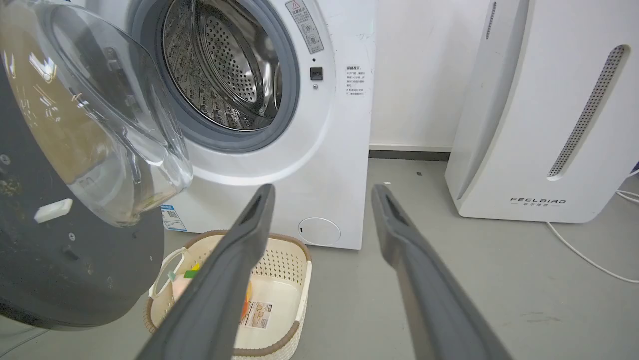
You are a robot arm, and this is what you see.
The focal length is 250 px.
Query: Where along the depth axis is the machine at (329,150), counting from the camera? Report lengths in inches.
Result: 19.2
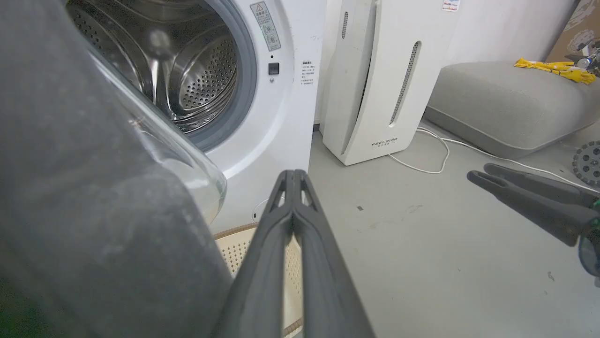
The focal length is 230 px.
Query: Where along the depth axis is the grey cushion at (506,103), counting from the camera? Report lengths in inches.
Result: 35.5
